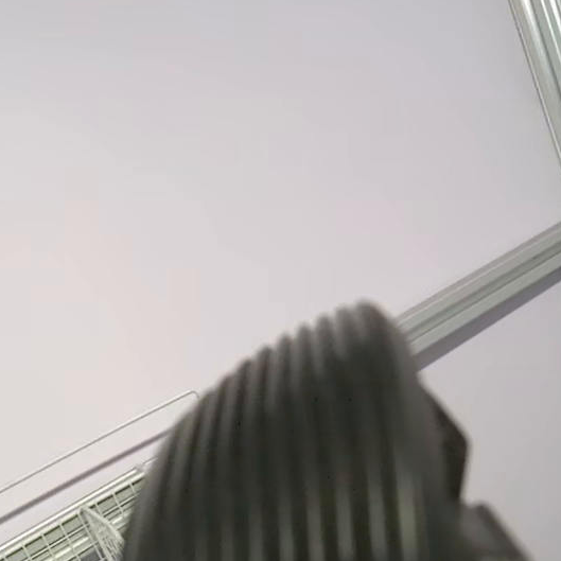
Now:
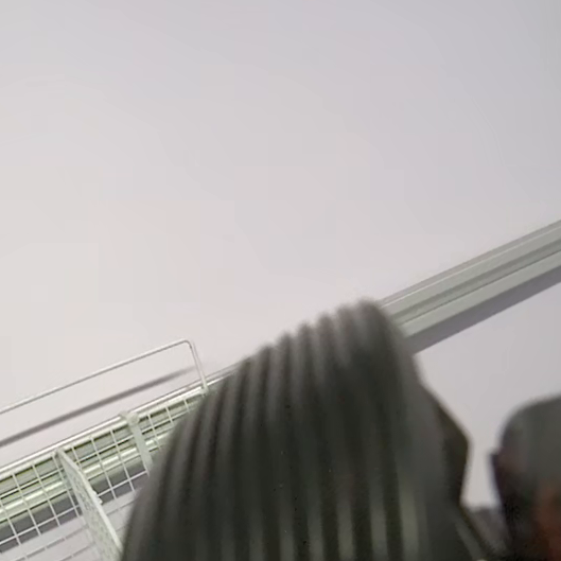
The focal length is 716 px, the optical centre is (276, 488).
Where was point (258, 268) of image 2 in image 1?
[251, 315]
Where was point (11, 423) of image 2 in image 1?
[35, 486]
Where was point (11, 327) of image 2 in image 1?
[27, 395]
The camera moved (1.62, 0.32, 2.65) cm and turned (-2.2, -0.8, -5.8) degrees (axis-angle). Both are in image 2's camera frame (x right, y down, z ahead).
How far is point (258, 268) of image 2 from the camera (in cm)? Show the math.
Match in image 1: (251, 315)
Lens distortion: small, but non-square pixels can throw off triangulation
Depth: about 53.5 cm
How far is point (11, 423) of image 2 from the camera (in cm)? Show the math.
Match in image 1: (35, 486)
Lens distortion: small
Without the rotation = (35, 486) rotated by (2.2, 0.8, 5.8) degrees = (49, 435)
Parallax in x = 49 - 11 = 38 px
Pixels from centre = 49 - 276 = -227 px
Depth = (focal length * move right - pixels from centre * move ahead) / parallax = (716 * 1.62 - (-227) * 2.65) / 38 = (1159.92 - (-601.55)) / 38 = 1761.47 / 38 = 46.4 cm
